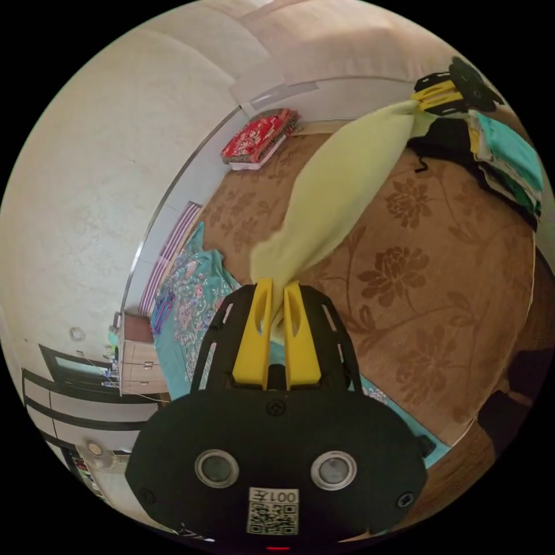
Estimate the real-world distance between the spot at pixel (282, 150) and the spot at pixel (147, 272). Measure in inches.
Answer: 57.1 inches.
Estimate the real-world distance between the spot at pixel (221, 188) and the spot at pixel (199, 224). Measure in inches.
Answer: 12.8 inches.
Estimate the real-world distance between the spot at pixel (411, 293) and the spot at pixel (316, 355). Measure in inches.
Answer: 16.5 inches.
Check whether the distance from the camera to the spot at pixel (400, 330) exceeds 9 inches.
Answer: Yes.
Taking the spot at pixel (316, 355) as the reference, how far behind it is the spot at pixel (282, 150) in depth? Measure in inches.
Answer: 28.1 inches.
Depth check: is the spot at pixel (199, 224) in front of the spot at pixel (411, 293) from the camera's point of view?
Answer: No.
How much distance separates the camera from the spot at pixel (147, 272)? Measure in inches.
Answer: 46.4 inches.
